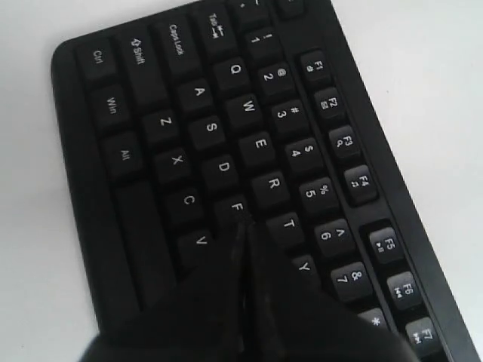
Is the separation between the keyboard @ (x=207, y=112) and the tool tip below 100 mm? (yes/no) yes
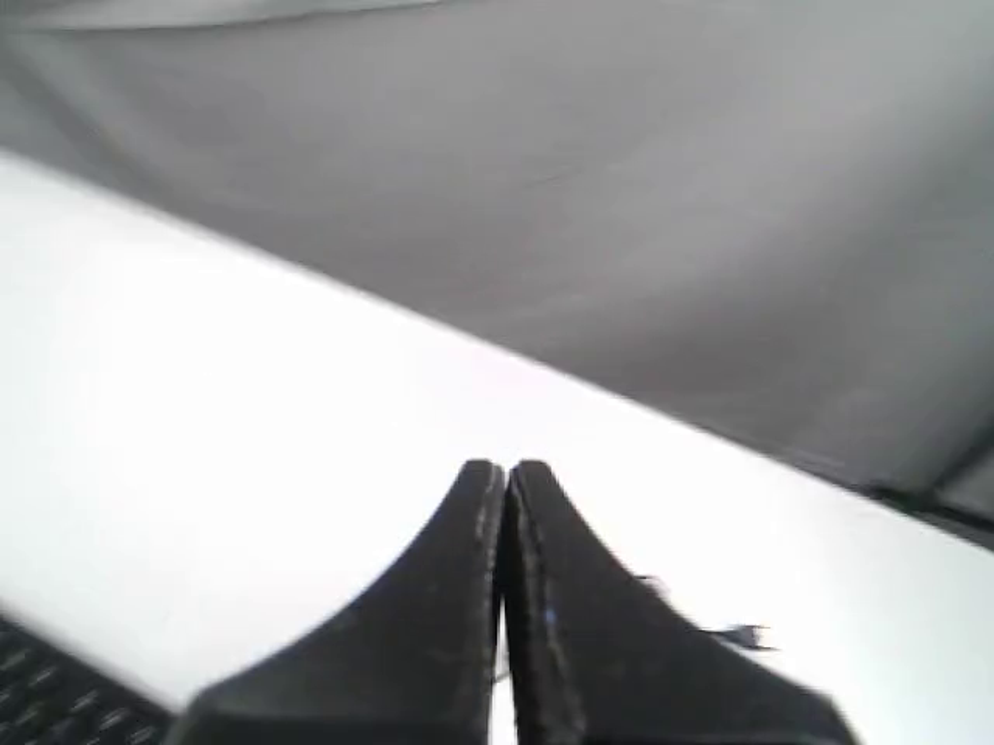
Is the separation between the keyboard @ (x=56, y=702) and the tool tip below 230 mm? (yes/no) no
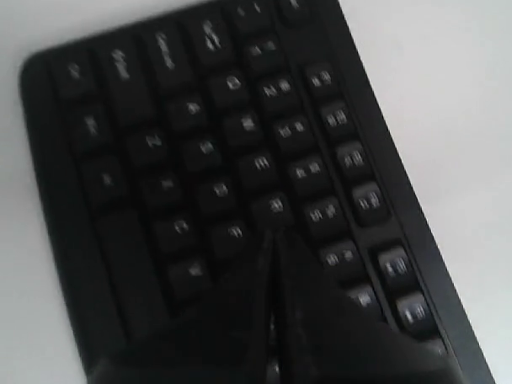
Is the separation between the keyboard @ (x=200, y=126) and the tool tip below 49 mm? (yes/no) no
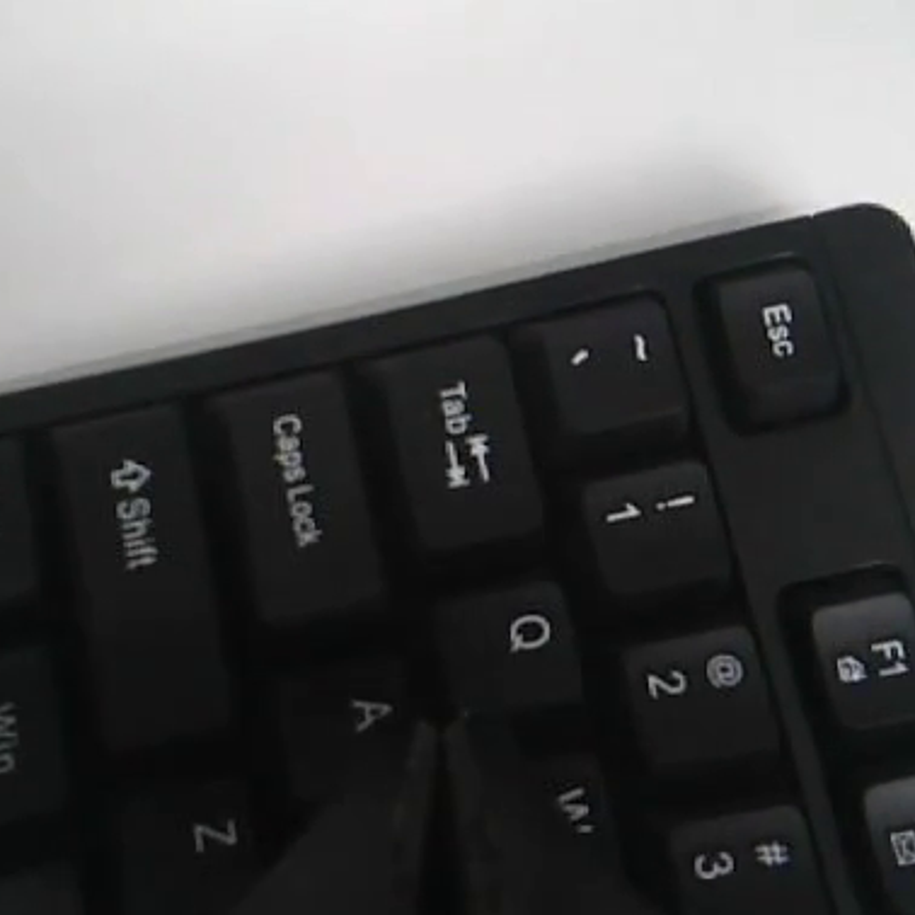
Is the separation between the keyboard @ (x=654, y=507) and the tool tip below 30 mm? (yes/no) no
